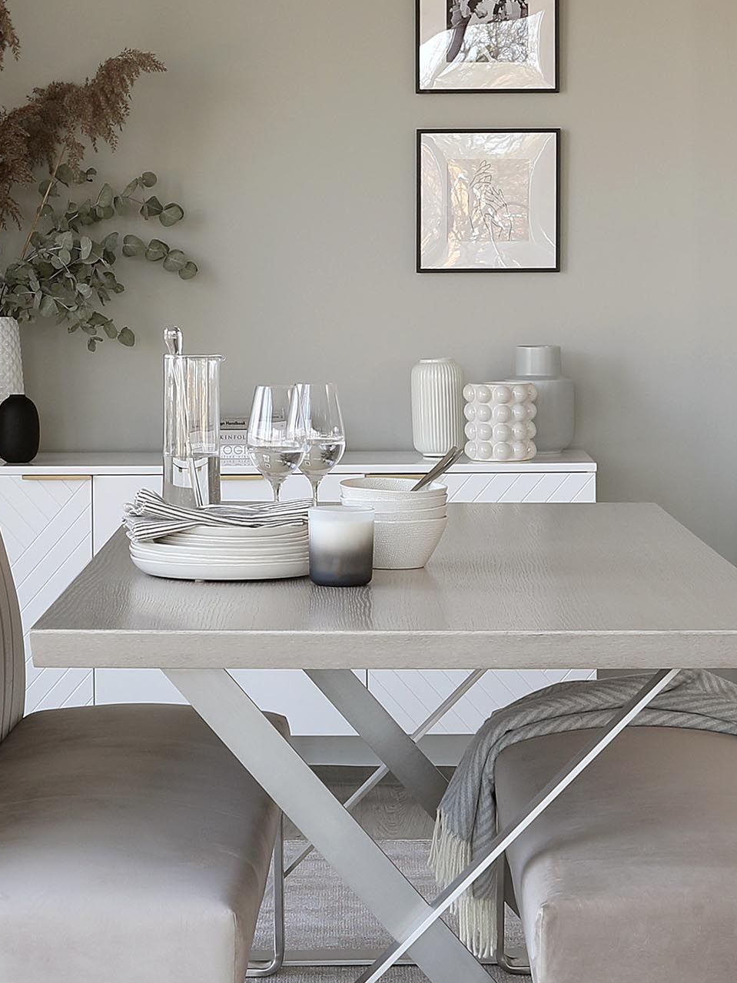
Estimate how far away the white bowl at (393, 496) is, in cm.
225.4
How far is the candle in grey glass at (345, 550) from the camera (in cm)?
209.4
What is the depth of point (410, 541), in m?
2.262
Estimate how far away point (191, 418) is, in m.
2.344
